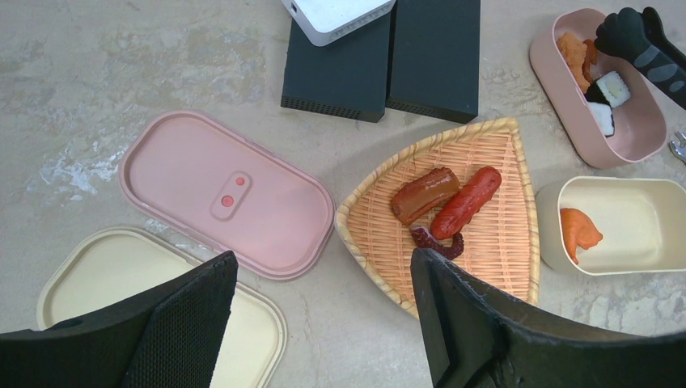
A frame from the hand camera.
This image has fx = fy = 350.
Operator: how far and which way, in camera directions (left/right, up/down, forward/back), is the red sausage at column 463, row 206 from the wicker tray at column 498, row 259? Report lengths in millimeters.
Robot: 45 millimetres to the left, then 55 millimetres up, then 23 millimetres back
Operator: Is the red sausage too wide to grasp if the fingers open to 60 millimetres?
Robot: no
